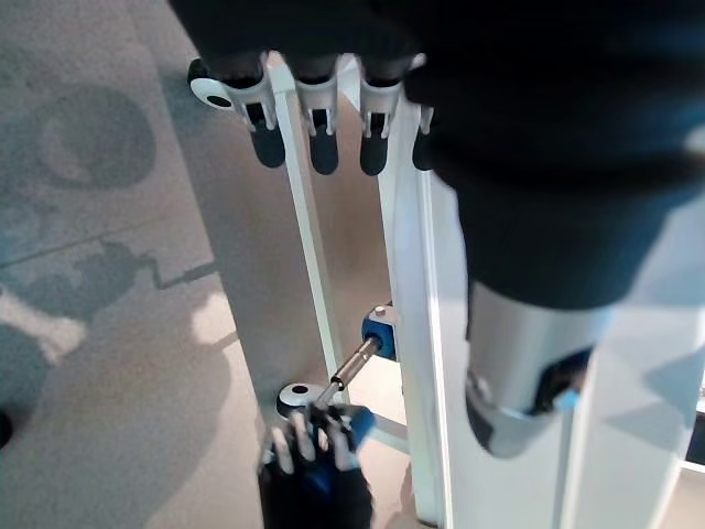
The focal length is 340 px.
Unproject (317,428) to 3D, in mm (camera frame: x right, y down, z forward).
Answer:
(-34, 116, 277)

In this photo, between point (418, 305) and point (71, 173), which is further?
point (71, 173)

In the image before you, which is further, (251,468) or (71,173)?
(251,468)

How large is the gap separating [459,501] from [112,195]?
647 millimetres

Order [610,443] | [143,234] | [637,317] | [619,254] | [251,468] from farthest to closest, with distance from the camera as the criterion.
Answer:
[251,468], [143,234], [610,443], [637,317], [619,254]

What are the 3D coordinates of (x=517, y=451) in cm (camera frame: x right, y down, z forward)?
(4.4, 4.7, 9.7)

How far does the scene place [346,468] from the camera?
0.260 meters

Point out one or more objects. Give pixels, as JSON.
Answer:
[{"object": "crank rod", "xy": [356, 365]}]

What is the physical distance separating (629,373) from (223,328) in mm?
684

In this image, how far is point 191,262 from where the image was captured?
25.68 inches

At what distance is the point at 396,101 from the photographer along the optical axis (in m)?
0.141

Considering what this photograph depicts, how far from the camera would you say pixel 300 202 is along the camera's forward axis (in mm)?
588

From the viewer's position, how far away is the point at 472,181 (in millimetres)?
63

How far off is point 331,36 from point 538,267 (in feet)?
0.187

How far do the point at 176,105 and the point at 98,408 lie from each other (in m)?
0.517

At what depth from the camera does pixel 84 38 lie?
470mm

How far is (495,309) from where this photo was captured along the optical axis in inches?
2.95

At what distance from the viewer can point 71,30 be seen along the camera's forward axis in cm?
45.7
